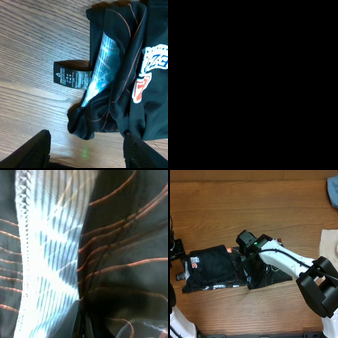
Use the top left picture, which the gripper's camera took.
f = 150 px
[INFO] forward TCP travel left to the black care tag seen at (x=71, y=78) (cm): 9
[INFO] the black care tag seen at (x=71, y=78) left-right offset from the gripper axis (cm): left: 2
